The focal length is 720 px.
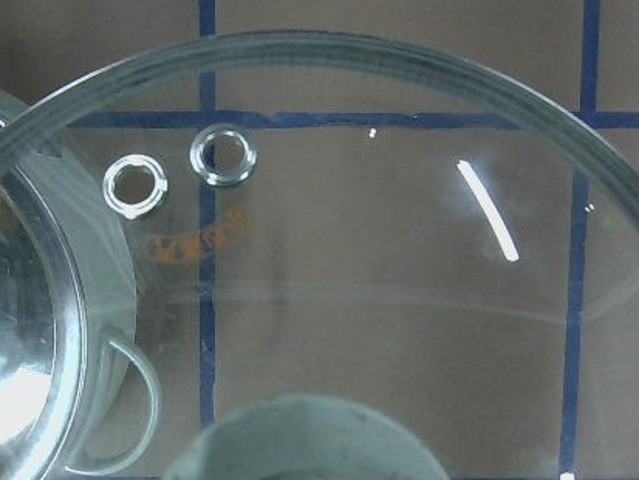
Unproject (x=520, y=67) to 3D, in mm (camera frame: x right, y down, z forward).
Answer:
(123, -105, 464)

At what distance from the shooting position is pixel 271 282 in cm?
46.1

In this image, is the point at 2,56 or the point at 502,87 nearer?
the point at 502,87

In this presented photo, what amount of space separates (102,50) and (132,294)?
15.3 cm

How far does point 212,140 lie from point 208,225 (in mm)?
53

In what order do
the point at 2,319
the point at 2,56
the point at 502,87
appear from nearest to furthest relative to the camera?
the point at 502,87 < the point at 2,319 < the point at 2,56

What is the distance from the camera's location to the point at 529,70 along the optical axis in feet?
1.523

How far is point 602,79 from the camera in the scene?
1.539ft

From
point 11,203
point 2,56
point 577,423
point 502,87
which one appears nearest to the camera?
point 502,87

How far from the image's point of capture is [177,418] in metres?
0.461

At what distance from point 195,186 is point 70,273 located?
14.2cm

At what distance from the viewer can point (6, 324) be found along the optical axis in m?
0.336

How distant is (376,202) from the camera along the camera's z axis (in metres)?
0.461

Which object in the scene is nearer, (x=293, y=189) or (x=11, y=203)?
(x=11, y=203)

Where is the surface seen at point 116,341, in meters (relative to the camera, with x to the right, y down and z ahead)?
(-0.111, 0.055, 0.383)

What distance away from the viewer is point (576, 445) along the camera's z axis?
1.591 feet

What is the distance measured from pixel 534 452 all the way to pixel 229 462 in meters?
0.389

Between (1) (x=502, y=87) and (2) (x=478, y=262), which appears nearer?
(1) (x=502, y=87)

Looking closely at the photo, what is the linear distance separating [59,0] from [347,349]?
28.1 cm

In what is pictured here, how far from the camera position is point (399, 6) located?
454 mm

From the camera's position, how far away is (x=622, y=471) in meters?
0.481

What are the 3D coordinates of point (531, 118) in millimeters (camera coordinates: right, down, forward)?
(54, -31, 194)

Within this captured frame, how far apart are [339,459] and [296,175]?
0.325m
